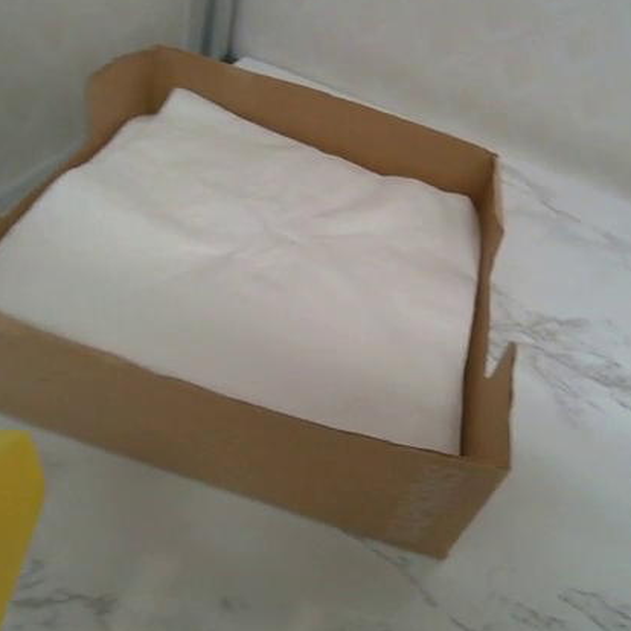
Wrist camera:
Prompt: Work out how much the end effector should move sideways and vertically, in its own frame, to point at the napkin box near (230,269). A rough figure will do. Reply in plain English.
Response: To line the gripper up with the napkin box near (230,269) in its own frame, it should move 5 cm to the left and 5 cm down.

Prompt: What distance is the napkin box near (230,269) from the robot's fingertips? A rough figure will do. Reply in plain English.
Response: The distance separating the napkin box near (230,269) from the fingertips is 17 cm.

